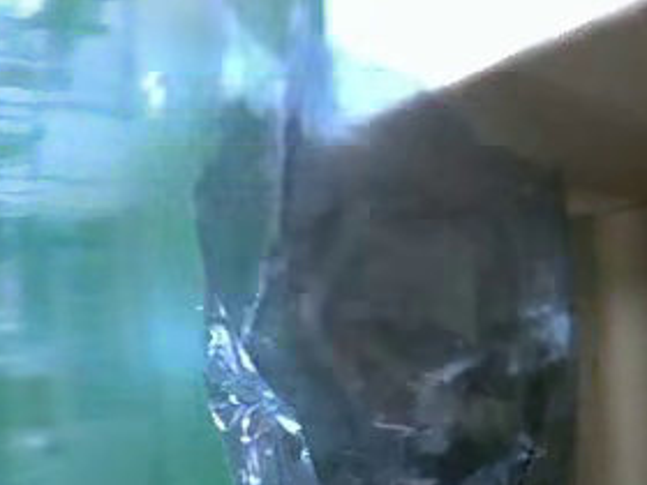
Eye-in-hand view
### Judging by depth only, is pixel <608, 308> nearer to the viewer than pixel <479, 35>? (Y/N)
Y

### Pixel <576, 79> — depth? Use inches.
8.7 inches

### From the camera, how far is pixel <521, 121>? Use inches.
9.9 inches

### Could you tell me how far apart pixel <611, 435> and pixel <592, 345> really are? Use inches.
1.5 inches

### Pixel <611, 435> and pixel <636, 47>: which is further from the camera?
pixel <611, 435>

